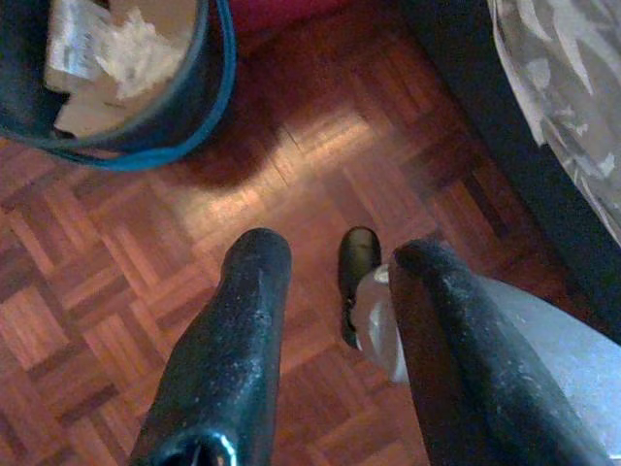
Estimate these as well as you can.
Operator: How far are the spot at pixel (136, 350) and the parquet floor located at (108, 292) from each other? Round it.
Robot: Approximately 11 centimetres.
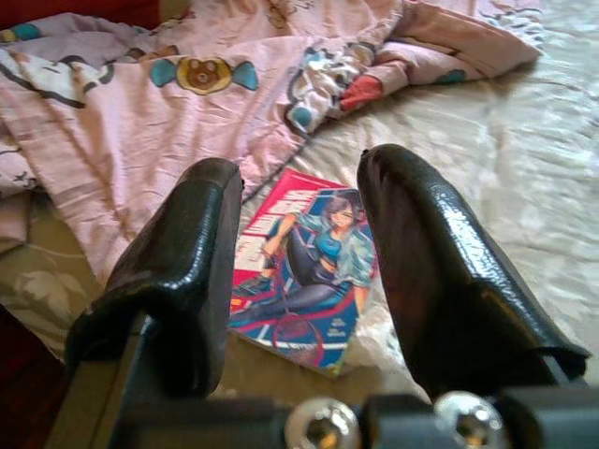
Operator: How far are the comic book located at (301, 267) and the spot at pixel (153, 16) from each other? Round it.
Robot: Approximately 74 centimetres.
